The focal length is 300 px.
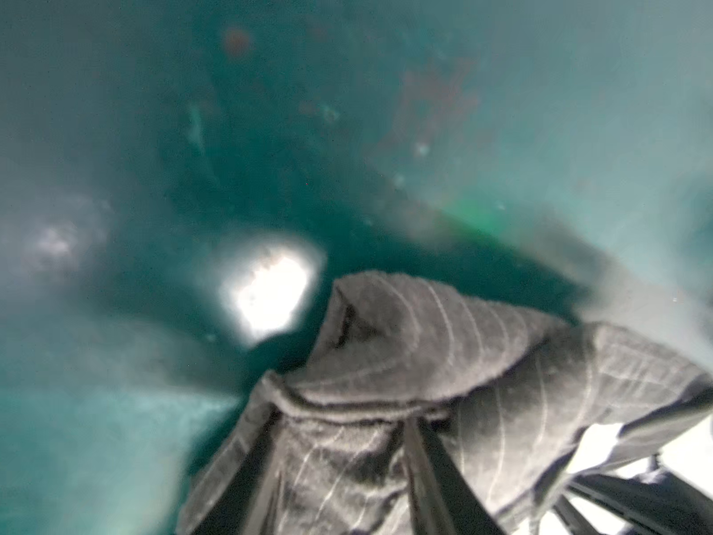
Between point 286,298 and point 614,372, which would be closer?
point 286,298

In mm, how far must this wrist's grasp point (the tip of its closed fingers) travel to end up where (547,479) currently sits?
94

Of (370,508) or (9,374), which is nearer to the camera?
(9,374)

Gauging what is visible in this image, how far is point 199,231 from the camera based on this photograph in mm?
55

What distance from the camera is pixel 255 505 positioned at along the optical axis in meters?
0.07

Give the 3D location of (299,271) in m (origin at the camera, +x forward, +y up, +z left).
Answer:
(0.069, -0.001, 0.013)

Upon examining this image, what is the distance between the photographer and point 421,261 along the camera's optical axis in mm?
81

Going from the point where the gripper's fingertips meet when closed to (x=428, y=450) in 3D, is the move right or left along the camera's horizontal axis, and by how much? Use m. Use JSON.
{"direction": "right", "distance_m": 0.023}

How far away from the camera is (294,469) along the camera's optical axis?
8.3 centimetres

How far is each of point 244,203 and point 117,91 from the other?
0.075 feet

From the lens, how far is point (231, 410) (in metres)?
0.09

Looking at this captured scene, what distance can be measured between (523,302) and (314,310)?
0.08 m

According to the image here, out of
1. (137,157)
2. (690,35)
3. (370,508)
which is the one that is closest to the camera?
(137,157)

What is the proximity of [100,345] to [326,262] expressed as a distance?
1.99 inches

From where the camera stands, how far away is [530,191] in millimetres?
80

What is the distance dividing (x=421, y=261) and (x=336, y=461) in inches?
2.26

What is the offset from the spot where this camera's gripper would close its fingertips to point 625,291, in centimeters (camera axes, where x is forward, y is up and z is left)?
(4.4, 3.9, -12.5)

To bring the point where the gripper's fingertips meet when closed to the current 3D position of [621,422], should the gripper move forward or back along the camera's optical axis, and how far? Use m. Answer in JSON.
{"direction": "forward", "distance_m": 0.034}

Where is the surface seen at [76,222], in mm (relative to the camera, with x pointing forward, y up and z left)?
(47, 7, 46)

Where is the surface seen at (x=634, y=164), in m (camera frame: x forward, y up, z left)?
(0.089, 0.028, -0.080)

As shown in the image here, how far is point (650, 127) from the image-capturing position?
0.08m

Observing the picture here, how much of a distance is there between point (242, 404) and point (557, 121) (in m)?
0.11

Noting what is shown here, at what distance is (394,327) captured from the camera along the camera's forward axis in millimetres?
70

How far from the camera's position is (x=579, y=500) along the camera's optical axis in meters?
0.21

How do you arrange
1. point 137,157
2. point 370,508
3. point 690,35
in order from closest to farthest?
point 137,157
point 690,35
point 370,508

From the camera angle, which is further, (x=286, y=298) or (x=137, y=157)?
(x=286, y=298)

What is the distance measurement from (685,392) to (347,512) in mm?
156
